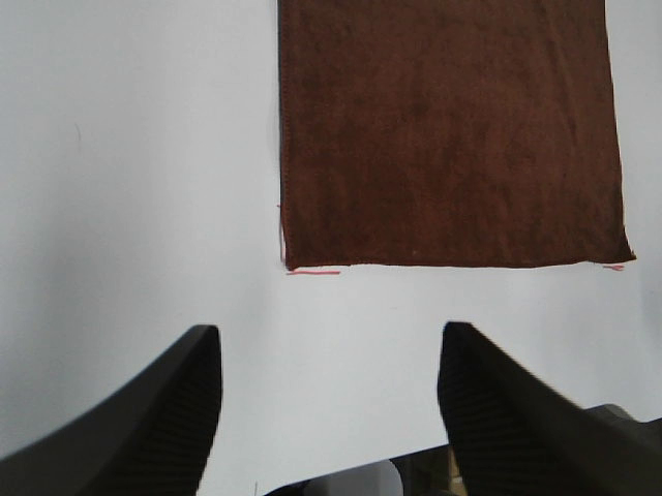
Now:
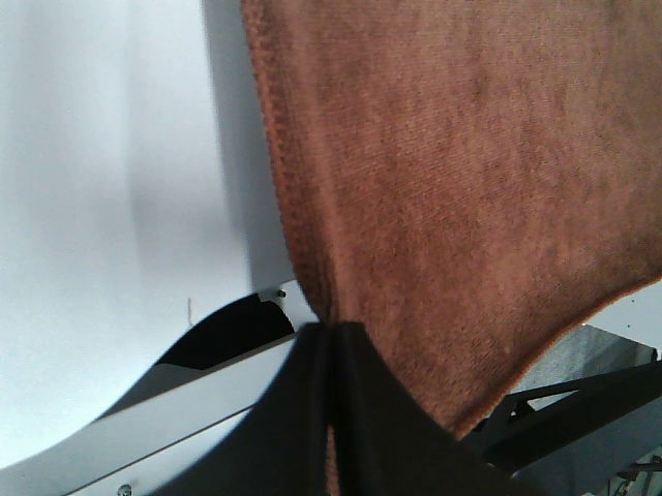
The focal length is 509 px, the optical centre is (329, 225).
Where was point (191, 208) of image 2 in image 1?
[259, 425]
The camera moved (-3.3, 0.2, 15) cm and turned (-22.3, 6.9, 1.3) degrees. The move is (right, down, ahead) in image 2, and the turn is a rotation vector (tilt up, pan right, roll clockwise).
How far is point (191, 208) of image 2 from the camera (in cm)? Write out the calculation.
In image 1: (259, 425)
Lens distortion: small
With the camera's turn undone = (259, 425) rotated by (22.3, -6.9, -1.3) degrees = (204, 221)
Disparity in x = 204 − 191 = 13 px
Pixels from centre = 204 − 329 = -125 px
Depth = (focal length × move right − pixels from centre × move ahead) ÷ disparity = (509 × (-3.3) − (-125) × 15) ÷ 13 = (-1679.7 − (-1875)) ÷ 13 = 195.3 ÷ 13 = 15.0 cm
